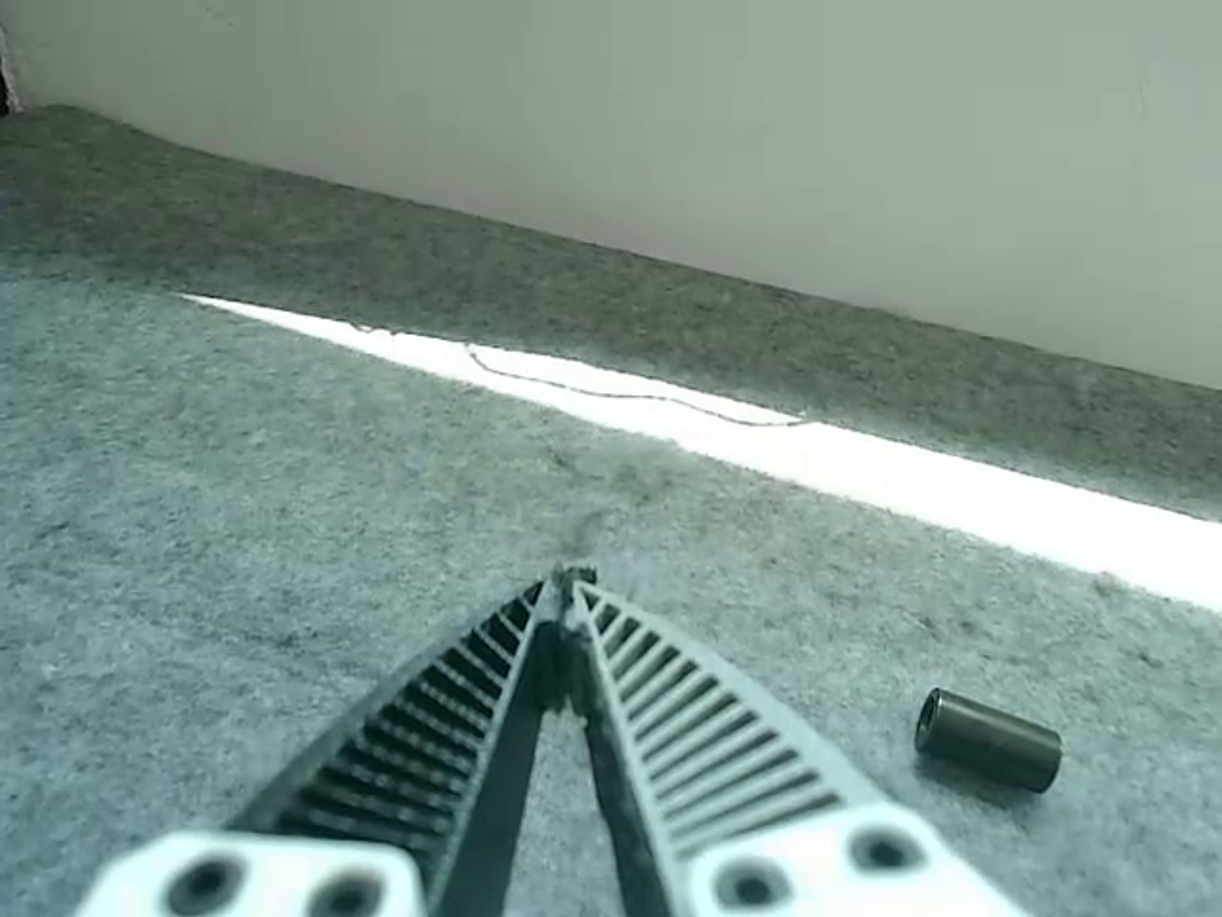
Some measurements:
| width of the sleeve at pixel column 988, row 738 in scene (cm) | 1.9 |
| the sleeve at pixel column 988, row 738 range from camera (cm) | 23.8 |
